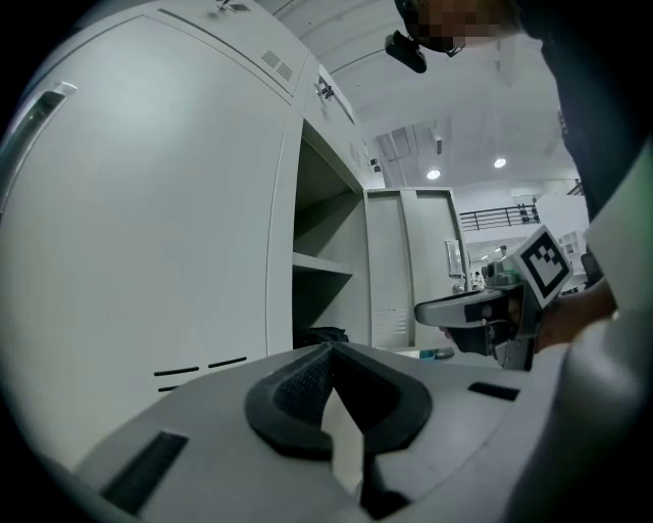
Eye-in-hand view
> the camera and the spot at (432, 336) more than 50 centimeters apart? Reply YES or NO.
NO.
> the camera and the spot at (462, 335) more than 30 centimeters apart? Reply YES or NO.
NO.
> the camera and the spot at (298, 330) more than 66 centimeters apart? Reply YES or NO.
NO.
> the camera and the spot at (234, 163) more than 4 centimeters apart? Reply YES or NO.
YES.
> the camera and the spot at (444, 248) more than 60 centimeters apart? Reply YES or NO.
NO.
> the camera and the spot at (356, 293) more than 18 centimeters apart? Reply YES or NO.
YES.
